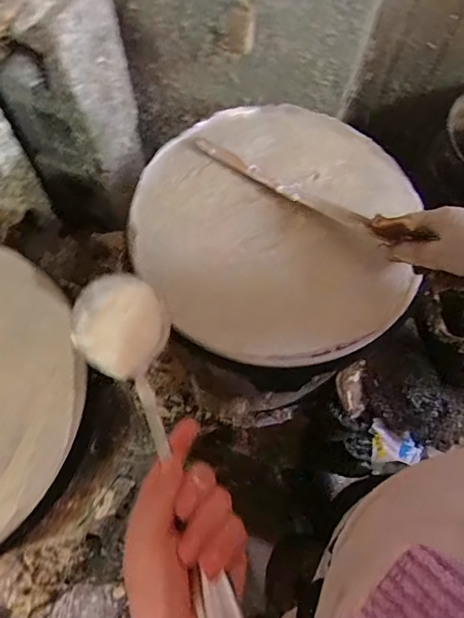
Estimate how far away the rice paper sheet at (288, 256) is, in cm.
59.4
